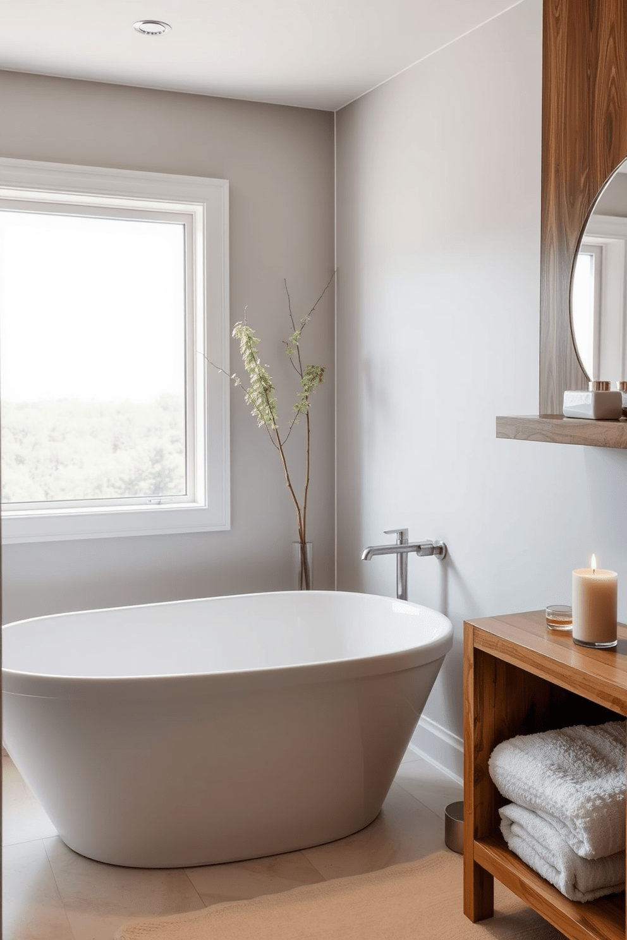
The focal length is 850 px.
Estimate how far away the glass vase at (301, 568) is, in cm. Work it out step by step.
Edge pixels: (300, 542), (300, 590)
Physical size ≈ 19.4 cm
Size in pixels = 590 - 542 = 48 px
Distance from the camera = focal length × physical size / size in pixels = 850 × 19.4 / 48 = 343.5 cm
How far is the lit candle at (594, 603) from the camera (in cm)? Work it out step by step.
Edge pixels: (596, 568), (596, 647)
Physical size ≈ 17.4 cm
Size in pixels = 647 - 568 = 79 px
Distance from the camera = focal length × physical size / size in pixels = 850 × 17.4 / 79 = 187.2 cm
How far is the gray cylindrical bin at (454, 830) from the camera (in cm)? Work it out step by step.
Edge pixels: (454, 802), (454, 851)
Physical size ≈ 14.2 cm
Size in pixels = 851 - 802 = 49 px
Distance from the camera = focal length × physical size / size in pixels = 850 × 14.2 / 49 = 246.3 cm
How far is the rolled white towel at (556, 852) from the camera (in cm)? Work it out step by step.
Edge pixels: (501, 832), (624, 887)
Physical size ≈ 28.0 cm
Size in pixels = √((624 - 501)² + (887 - 832)²) = 135 px
Distance from the camera = focal length × physical size / size in pixels = 850 × 28.0 / 135 = 176.3 cm
